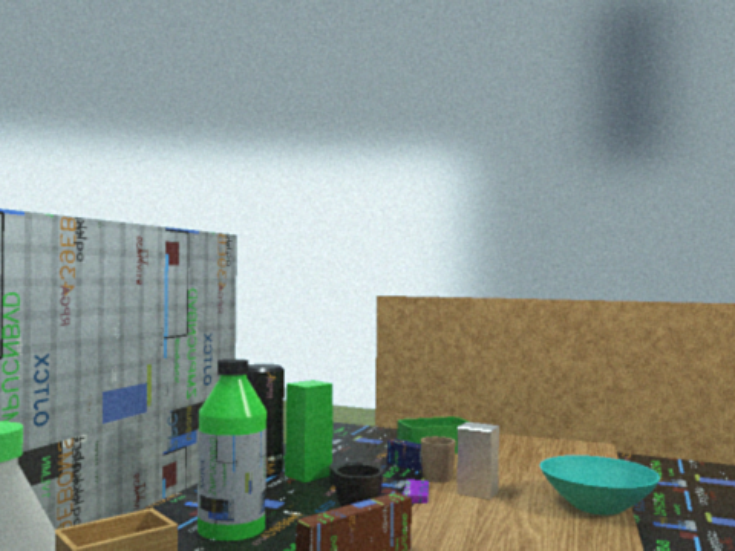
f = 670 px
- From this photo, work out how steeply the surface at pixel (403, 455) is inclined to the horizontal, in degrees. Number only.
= 90
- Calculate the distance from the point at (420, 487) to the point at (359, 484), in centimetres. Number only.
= 10.3
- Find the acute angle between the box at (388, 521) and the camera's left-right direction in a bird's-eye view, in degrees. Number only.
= 42
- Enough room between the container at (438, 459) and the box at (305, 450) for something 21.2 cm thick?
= No
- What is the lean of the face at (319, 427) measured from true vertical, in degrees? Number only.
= 0
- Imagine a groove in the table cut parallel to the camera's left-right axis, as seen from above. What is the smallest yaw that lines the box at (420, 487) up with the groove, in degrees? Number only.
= 83
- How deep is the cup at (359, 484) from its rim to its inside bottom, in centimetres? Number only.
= 3.4
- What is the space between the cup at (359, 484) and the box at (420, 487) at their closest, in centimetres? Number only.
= 3.1
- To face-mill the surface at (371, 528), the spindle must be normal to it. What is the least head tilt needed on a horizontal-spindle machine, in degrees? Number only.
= 0
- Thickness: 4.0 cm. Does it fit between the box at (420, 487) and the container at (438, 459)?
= No
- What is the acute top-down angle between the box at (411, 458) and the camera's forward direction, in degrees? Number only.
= 49
